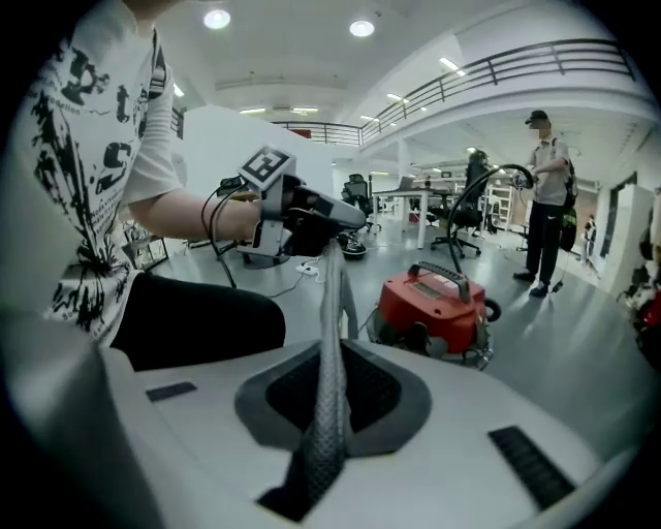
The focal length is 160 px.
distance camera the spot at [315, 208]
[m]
0.211
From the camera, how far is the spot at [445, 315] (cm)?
22.6
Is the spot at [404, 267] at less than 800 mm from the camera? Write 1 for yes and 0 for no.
0
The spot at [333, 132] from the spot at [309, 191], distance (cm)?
699.9
